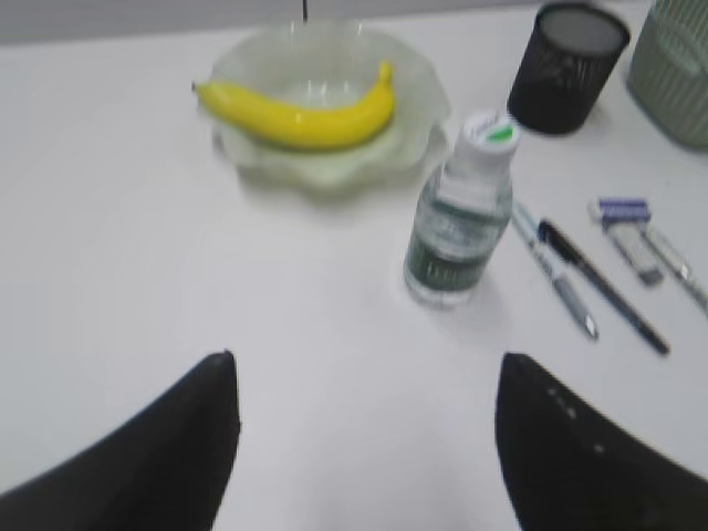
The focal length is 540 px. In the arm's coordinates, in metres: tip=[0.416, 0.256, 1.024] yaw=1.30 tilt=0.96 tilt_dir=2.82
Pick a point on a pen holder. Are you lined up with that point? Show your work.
Pen holder: at (564, 66)
Going straight down, the gripper lands: below the image
Offset right in the image: about 0.186 m
Offset up in the image: about 0.344 m
Image right, in the arm's axes = (cos(yaw), sin(yaw)) = (cos(1.30), sin(1.30)) = (0.267, 0.964)
Image up, in the arm's axes = (-sin(yaw), cos(yaw)) = (-0.964, 0.267)
Move = offset right * image right + offset up * image up = 0.186 * (0.267, 0.964) + 0.344 * (-0.964, 0.267) = (-0.282, 0.271) m
Goal = tip + move = (0.416, 0.256) + (-0.282, 0.271) = (0.134, 0.527) m
Length of the move = sqrt((-0.282)^2 + 0.271^2) = 0.391 m
Lined up (within 0.02 m)? 0.391 >= 0.02, so no
